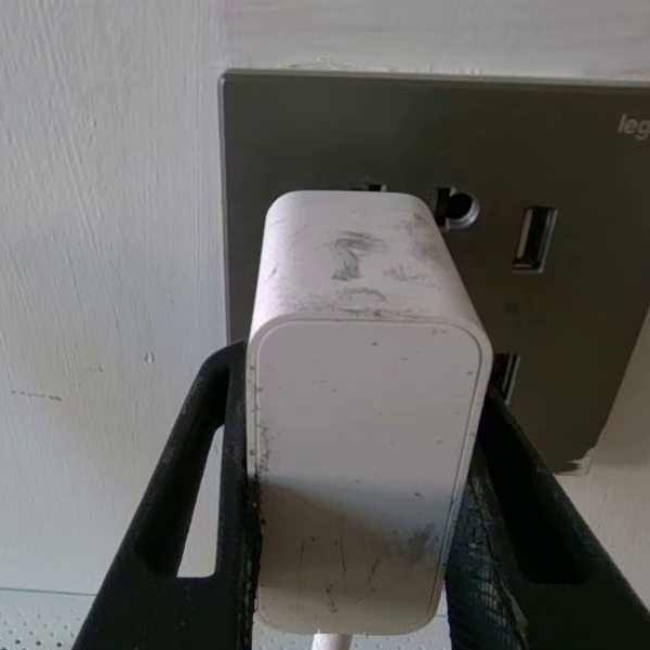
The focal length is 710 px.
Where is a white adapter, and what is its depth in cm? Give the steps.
Pixel: (367, 360)
Endpoints: (247, 410), (478, 415)
Size in pixels = √((478 − 247)² + (415 − 410)²) = 231 px
Real size ≈ 2.9 cm
Distance = focal length × real size ÷ size in pixels = 710 × 2.9 ÷ 231 = 8.9 cm
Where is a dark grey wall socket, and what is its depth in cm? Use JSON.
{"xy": [549, 166], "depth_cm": 13.5}
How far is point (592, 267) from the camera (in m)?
0.146
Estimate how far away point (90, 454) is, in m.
0.200
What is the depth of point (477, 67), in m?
0.136
